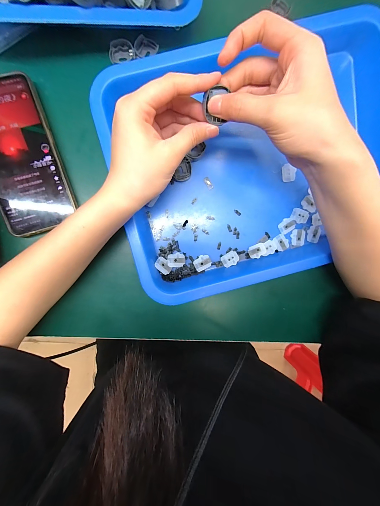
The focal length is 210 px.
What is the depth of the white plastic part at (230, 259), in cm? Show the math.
Endpoints: (222, 264), (238, 255)
Physical size ≈ 2.3 cm
Size in pixels = √((238 − 222)² + (264 − 255)²) = 18 px
Distance from the camera = focal length × physical size / size in pixels = 210 × 2.3 / 18 = 26.8 cm
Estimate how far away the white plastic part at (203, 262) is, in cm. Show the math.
Endpoints: (194, 266), (210, 259)
Physical size ≈ 2.3 cm
Size in pixels = √((210 − 194)² + (266 − 259)²) = 17 px
Distance from the camera = focal length × physical size / size in pixels = 210 × 2.3 / 17 = 28.4 cm
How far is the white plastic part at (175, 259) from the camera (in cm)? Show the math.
Endpoints: (167, 260), (185, 260)
Physical size ≈ 2.3 cm
Size in pixels = 185 − 167 = 18 px
Distance from the camera = focal length × physical size / size in pixels = 210 × 2.3 / 18 = 26.8 cm
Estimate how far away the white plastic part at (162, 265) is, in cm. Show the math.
Endpoints: (156, 259), (170, 272)
Physical size ≈ 2.3 cm
Size in pixels = √((170 − 156)² + (272 − 259)²) = 19 px
Distance from the camera = focal length × physical size / size in pixels = 210 × 2.3 / 19 = 25.4 cm
